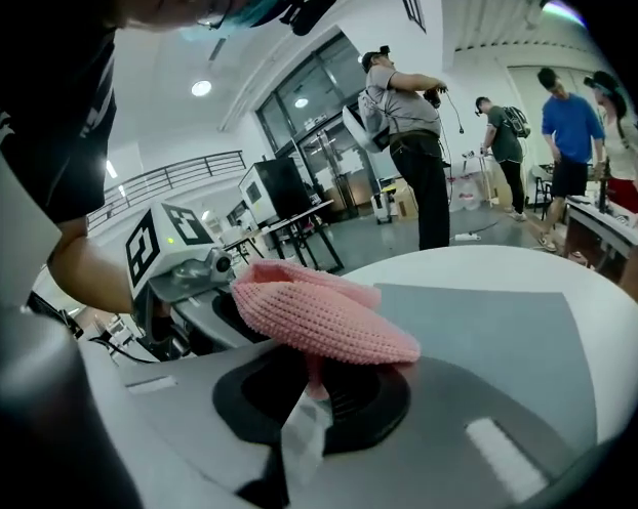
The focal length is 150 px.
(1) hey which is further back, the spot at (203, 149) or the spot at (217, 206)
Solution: the spot at (217, 206)
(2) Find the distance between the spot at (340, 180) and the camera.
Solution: 3.69 metres
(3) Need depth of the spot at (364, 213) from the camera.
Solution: 3.78 metres
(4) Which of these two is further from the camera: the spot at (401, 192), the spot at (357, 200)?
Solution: the spot at (357, 200)
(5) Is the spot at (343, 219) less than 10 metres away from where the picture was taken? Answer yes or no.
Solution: yes
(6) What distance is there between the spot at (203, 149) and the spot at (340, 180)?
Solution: 4.40 metres
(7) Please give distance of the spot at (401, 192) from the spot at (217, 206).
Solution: 6.02 metres
